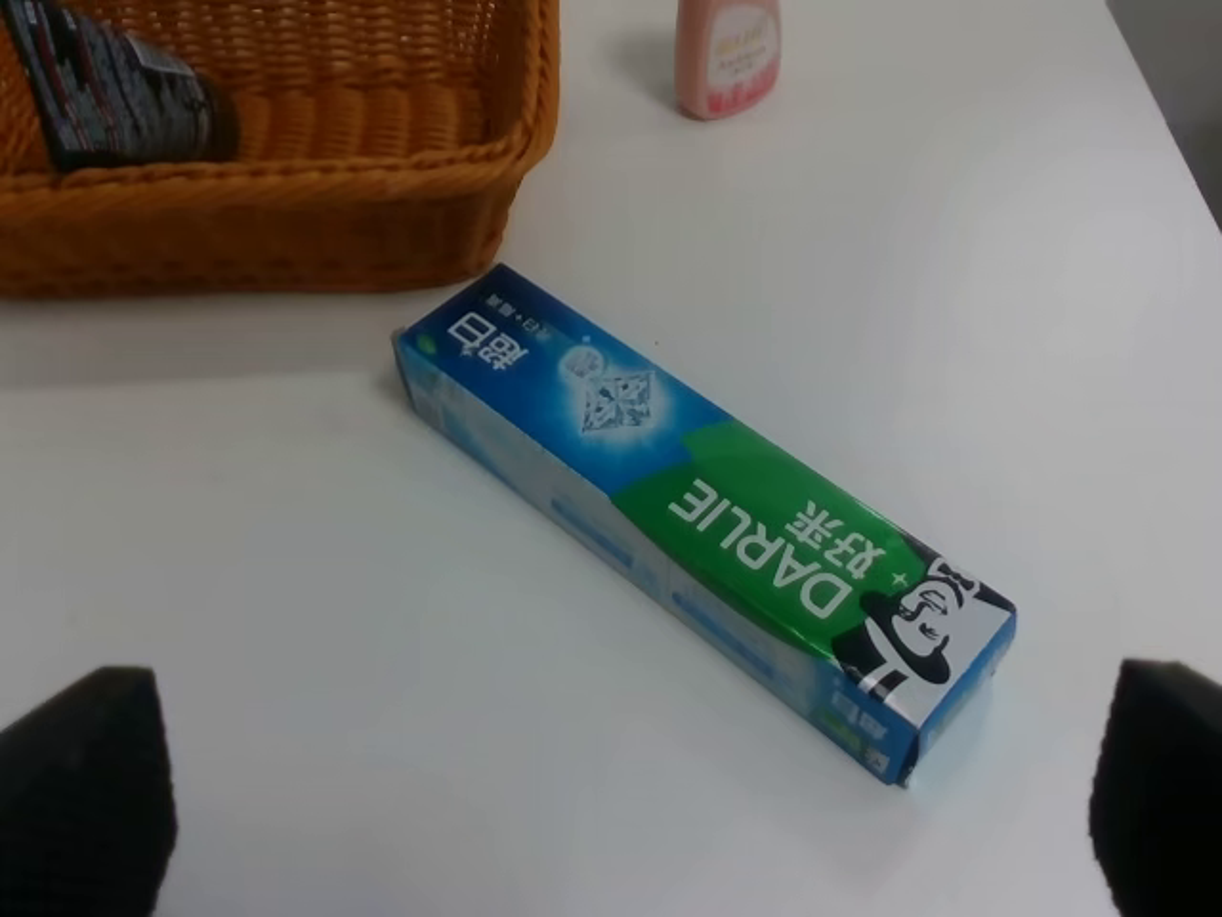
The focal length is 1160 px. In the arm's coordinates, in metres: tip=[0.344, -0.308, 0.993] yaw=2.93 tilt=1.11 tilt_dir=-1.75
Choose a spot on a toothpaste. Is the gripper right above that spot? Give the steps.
Toothpaste: at (703, 520)
Going straight down, the gripper lands: below the picture
Offset right in the picture ≈ 0.025 m
Offset up in the picture ≈ 0.178 m
Picture right, in the arm's axes = (cos(yaw), sin(yaw)) = (cos(2.93), sin(2.93)) = (-0.978, 0.210)
Picture up, in the arm's axes = (-sin(yaw), cos(yaw)) = (-0.210, -0.978)
Move = offset right · picture right + offset up · picture up = 0.025 · (-0.978, 0.210) + 0.178 · (-0.210, -0.978) = (-0.062, -0.169) m
New position = tip + move = (0.344, -0.308) + (-0.062, -0.169) = (0.282, -0.477) m
Distance to move = √((-0.062)² + (-0.169)²) = 0.180 m
Lined up (within 0.02 m)? 0.180 ≥ 0.02, so no
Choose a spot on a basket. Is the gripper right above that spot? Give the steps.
Basket: at (289, 211)
Going straight down, the gripper lands: below the picture
Offset right in the picture ≈ -0.125 m
Offset up in the picture ≈ 0.307 m
Picture right, in the arm's axes = (cos(yaw), sin(yaw)) = (cos(2.93), sin(2.93)) = (-0.978, 0.210)
Picture up, in the arm's axes = (-sin(yaw), cos(yaw)) = (-0.210, -0.978)
Move = offset right · picture right + offset up · picture up = -0.125 · (-0.978, 0.210) + 0.307 · (-0.210, -0.978) = (0.058, -0.326) m
New position = tip + move = (0.344, -0.308) + (0.058, -0.326) = (0.402, -0.634) m
Distance to move = √(0.058² + (-0.326)²) = 0.331 m
Lined up (within 0.02 m)? 0.331 ≥ 0.02, so no
